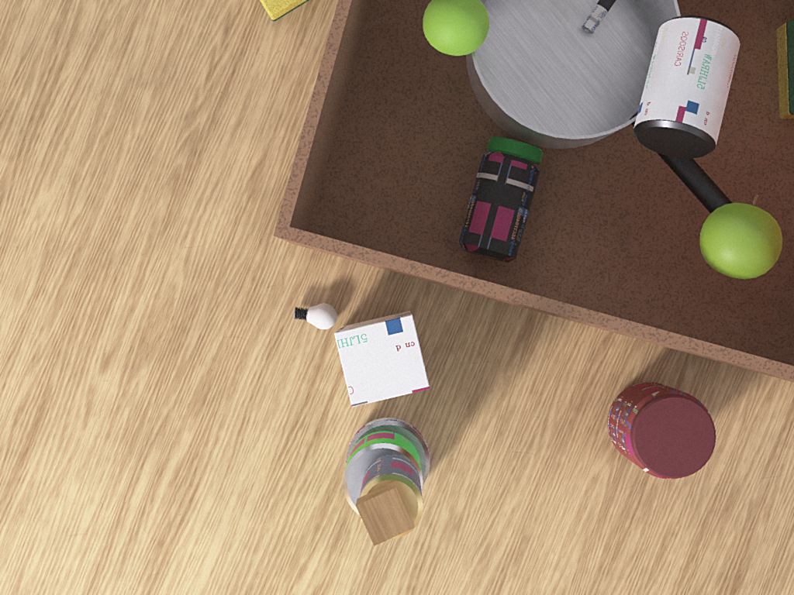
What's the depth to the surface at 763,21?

1.34 metres

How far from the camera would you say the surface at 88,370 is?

1.35 metres

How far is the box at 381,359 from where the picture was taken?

1.16 metres

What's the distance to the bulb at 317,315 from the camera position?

1.32 metres

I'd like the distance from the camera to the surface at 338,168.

1.34 metres

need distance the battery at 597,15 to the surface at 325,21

0.28 metres

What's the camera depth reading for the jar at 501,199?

1.28 metres

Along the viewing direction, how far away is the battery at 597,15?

1.32 metres

